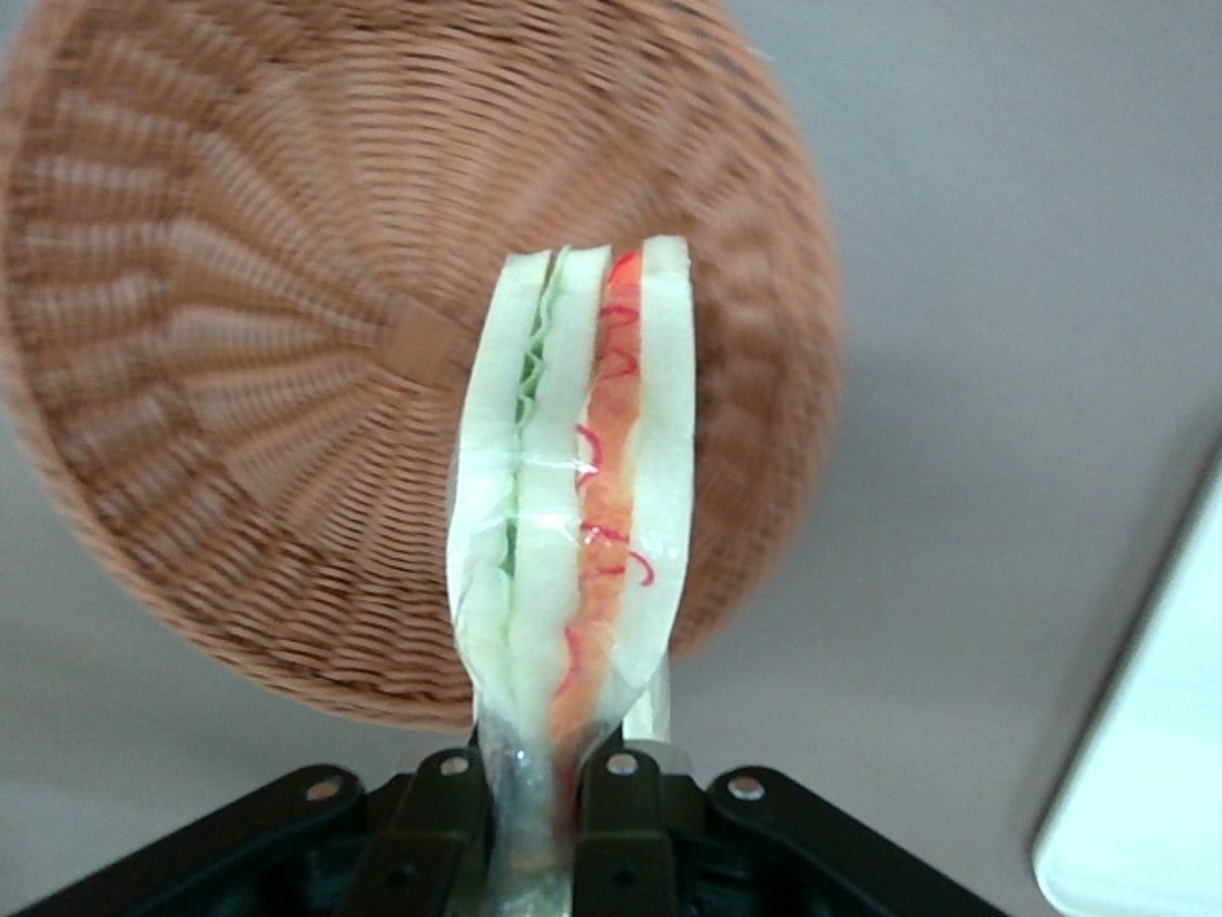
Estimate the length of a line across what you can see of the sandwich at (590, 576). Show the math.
True span ≈ 4.3 cm
Edge pixels: (447, 566), (682, 584)
Span in pixels = √((682 − 447)² + (584 − 566)²) = 236 px
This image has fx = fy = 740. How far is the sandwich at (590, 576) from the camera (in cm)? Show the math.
Depth = focal length × true span / span in pixels = 740 × 4.3 / 236 = 13.5 cm
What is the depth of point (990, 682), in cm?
33.1
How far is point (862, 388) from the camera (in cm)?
29.3
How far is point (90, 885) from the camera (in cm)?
9.0
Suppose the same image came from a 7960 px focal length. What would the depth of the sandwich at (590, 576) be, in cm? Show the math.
Depth = focal length × true span / span in pixels = 7960 × 4.3 / 236 = 145.0 cm
